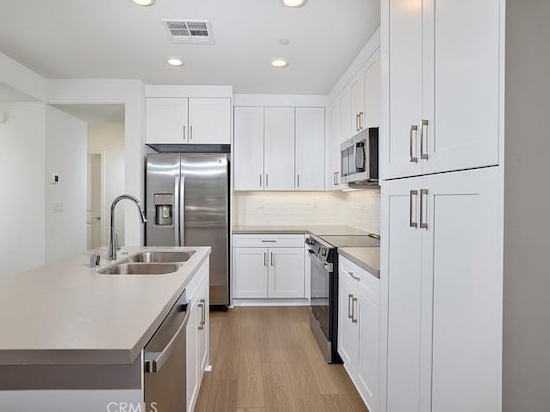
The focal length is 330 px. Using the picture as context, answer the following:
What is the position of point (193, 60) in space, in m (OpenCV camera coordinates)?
(-0.76, -1.34, 2.98)

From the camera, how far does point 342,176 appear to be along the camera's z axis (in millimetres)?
2968

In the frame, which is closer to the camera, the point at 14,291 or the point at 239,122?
the point at 14,291

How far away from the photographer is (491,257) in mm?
926

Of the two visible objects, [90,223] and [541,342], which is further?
[90,223]

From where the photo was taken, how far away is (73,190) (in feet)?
13.2

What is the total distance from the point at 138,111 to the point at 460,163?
336cm

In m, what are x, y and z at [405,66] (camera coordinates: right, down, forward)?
(0.55, -0.59, 1.40)

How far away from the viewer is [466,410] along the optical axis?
104 centimetres

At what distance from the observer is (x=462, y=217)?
1.04 metres

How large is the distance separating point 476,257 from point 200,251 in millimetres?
1667

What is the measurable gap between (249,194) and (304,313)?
5.31ft

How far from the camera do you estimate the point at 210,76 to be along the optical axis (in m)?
3.40

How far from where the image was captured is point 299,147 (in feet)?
13.2

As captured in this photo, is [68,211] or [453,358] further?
[68,211]

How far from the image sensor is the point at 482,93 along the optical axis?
943mm

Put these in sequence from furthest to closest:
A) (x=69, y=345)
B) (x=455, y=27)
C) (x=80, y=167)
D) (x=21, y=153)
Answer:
1. (x=80, y=167)
2. (x=21, y=153)
3. (x=455, y=27)
4. (x=69, y=345)

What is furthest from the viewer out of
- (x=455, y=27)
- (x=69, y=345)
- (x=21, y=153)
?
(x=21, y=153)

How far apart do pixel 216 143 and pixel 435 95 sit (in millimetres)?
2888

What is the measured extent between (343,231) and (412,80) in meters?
2.44

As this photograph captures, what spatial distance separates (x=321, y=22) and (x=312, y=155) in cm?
183

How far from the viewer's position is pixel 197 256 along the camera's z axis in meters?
2.04

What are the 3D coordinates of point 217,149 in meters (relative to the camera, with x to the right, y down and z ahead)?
(-0.72, -0.71, 4.03)
